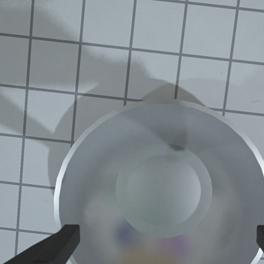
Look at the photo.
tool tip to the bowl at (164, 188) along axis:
3.0 in
